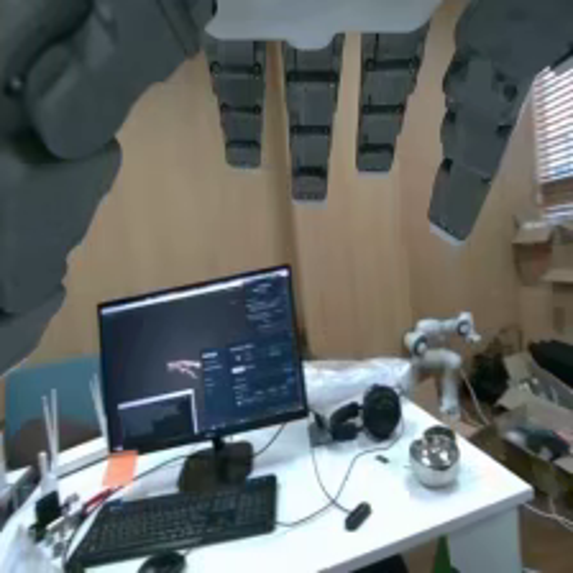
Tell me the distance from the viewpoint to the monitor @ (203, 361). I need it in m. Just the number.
0.966
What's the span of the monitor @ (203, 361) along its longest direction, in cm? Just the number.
53.2
